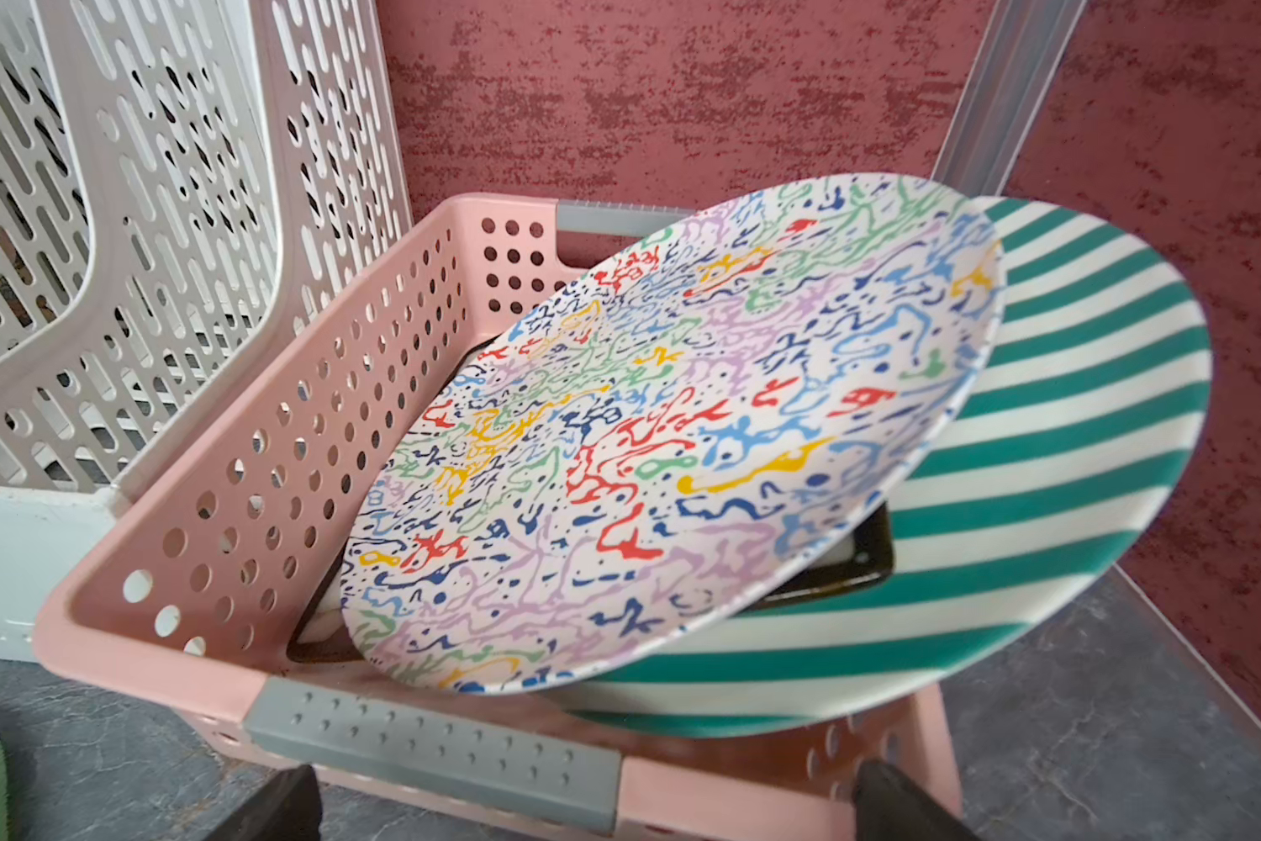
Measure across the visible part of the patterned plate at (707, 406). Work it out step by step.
Real span ≈ 22.8 cm
Edges: (364, 653), (982, 215)
Apparent span = √((982 − 364)² + (653 − 215)²) = 757 px
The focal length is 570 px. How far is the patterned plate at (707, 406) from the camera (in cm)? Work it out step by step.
Depth = focal length × real span ÷ apparent span = 570 × 22.8 ÷ 757 = 17.2 cm
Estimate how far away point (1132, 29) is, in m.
0.288
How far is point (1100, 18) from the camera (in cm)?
30.3
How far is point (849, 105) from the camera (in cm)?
37.8
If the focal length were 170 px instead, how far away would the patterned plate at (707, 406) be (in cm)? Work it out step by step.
Depth = focal length × real span ÷ apparent span = 170 × 22.8 ÷ 757 = 5.1 cm
